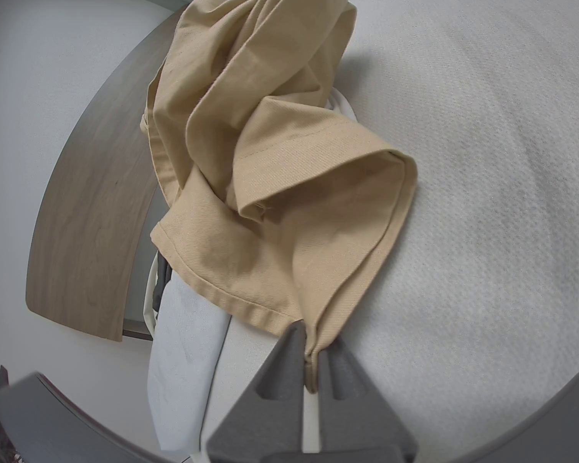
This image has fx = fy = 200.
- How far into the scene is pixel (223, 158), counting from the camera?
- 9.4 cm
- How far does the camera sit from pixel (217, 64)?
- 7.4 cm
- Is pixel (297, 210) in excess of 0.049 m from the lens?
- Yes
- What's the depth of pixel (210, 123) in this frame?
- 7.9 cm
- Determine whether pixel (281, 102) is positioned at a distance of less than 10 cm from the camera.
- Yes
